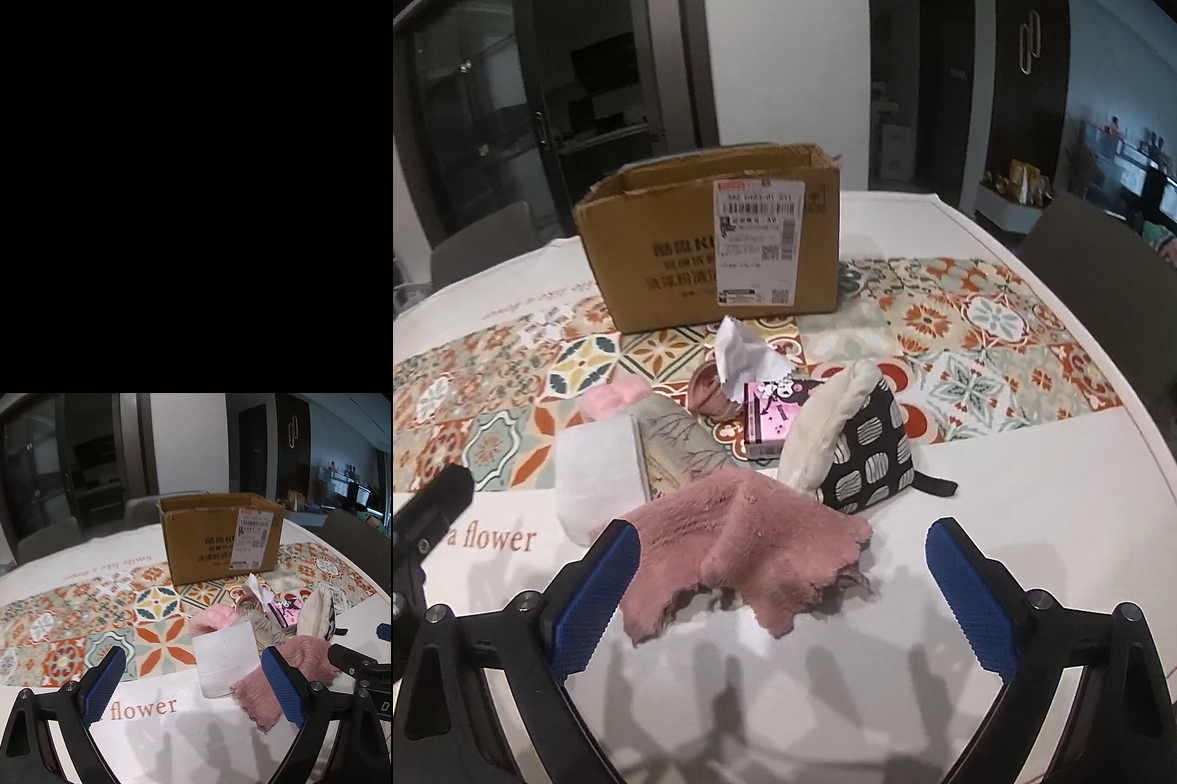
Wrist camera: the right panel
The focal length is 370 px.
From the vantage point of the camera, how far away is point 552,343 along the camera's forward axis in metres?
0.38

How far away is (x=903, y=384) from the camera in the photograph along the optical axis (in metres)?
0.30

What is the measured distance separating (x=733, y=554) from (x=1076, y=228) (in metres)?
0.64

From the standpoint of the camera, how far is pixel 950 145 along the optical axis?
7.516 ft

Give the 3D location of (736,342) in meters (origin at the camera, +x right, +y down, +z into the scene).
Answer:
(-0.037, -0.038, 0.284)

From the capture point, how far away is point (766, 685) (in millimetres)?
158

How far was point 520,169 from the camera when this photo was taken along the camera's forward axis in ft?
6.78

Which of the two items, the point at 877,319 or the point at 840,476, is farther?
the point at 877,319

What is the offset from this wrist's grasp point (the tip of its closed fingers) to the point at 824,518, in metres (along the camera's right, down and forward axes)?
(0.021, 0.021, 0.059)

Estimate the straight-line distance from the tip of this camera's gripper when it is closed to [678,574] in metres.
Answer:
0.10

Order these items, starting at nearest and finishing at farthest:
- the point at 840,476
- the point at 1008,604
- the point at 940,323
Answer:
the point at 1008,604 < the point at 840,476 < the point at 940,323

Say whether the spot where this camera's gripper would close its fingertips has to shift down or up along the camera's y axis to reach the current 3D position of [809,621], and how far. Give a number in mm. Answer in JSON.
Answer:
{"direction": "down", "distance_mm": 86}

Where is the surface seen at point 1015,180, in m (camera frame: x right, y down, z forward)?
(1.462, -1.377, 1.755)

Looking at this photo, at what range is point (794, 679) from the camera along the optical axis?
0.16m

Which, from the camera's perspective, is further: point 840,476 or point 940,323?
point 940,323

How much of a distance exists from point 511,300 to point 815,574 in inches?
24.20

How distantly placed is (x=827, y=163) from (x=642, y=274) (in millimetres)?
196

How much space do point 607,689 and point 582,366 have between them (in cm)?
30.2

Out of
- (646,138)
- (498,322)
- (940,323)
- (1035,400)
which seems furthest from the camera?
(646,138)

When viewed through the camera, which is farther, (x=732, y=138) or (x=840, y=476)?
(x=732, y=138)

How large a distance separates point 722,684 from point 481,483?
0.28m

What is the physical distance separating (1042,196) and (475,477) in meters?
2.87

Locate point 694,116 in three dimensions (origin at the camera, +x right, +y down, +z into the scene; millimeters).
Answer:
(-347, -1087, 1139)

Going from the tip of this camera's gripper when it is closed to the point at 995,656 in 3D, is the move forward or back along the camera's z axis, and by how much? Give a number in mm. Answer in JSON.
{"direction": "back", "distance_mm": 69}

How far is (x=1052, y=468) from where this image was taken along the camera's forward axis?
0.24 m

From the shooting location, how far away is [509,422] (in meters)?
0.30

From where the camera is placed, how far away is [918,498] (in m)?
0.23
